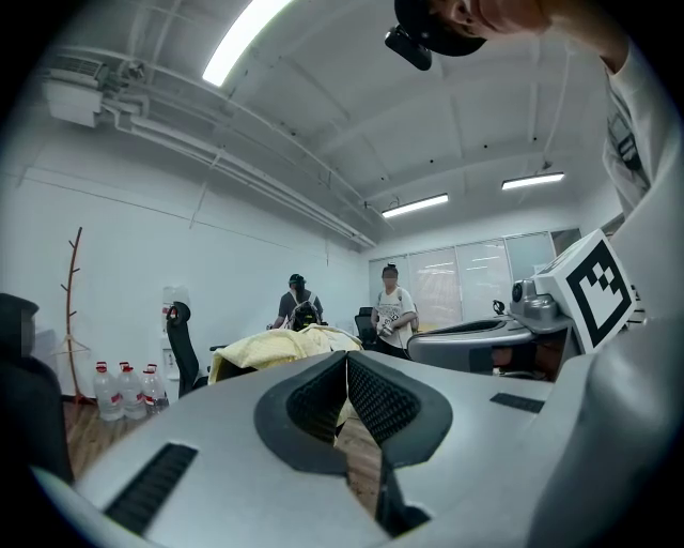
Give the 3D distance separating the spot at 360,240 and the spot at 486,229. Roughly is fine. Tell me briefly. 2.8 m
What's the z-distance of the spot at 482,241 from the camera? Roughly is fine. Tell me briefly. I'd estimate 2.7 m.
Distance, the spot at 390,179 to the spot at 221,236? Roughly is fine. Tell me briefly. ~3.1 m
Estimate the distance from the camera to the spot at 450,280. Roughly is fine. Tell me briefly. Roughly 3.0 m.
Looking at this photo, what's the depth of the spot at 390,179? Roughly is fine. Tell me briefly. It's 2.9 m away.
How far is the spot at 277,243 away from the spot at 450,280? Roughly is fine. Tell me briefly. Approximately 3.4 m.
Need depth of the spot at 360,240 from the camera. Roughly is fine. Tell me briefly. Its depth is about 3.7 m.
